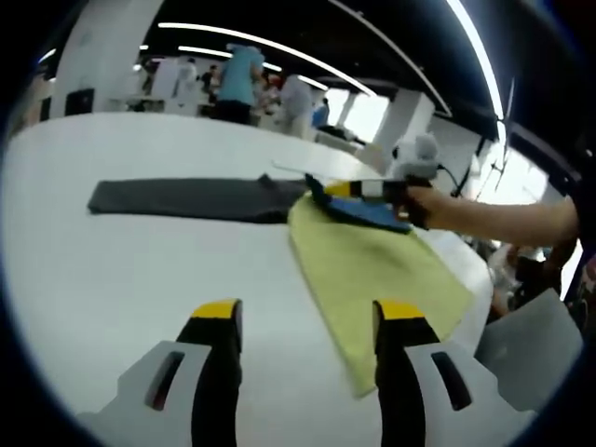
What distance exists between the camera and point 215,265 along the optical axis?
178mm

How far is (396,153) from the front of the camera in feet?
0.977

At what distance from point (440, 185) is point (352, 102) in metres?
3.514

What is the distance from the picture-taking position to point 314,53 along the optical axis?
145.00 inches

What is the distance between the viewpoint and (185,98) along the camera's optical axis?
5.039 feet

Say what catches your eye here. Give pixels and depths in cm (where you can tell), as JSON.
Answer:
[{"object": "blue garment", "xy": [372, 212], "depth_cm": 44.0}, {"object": "white table", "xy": [121, 278]}, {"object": "dark grey cloth", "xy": [187, 198], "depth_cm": 24.6}, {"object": "yellow-green template", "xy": [372, 270], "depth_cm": 26.3}]

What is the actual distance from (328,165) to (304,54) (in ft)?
15.825

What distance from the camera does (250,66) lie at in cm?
143.3

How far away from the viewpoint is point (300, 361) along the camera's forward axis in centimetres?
12.7

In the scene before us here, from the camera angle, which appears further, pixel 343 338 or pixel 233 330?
pixel 343 338

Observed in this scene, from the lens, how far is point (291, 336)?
14.5cm

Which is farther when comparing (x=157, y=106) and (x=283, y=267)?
(x=157, y=106)

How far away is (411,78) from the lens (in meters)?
2.946

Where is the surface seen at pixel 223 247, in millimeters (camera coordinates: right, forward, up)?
(-91, 202, -31)

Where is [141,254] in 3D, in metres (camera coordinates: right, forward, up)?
(-0.163, 0.142, -0.035)

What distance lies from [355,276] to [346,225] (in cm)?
12.6

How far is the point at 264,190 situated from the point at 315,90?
21.400 ft

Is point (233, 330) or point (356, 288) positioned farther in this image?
point (356, 288)
